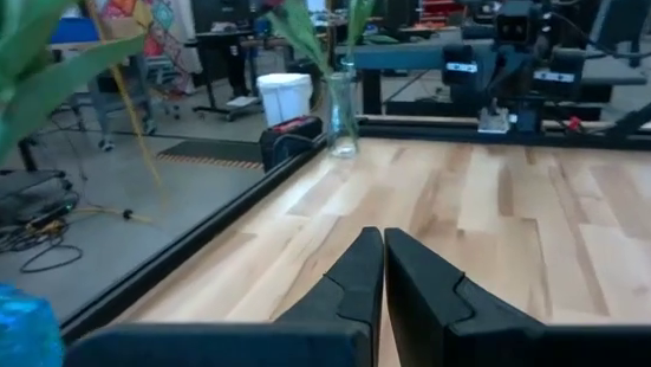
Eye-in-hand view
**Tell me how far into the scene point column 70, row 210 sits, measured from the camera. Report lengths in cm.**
259.2 centimeters.

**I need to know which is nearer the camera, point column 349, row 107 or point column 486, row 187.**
Closer: point column 486, row 187

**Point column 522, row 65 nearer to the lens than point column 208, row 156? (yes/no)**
Yes.

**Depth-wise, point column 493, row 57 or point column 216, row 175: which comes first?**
Point column 493, row 57 is closest.

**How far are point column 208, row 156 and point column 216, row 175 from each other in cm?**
About 49.7 centimeters, straight-line.

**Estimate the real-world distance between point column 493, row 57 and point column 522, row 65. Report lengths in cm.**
Close to 4.0 centimeters.

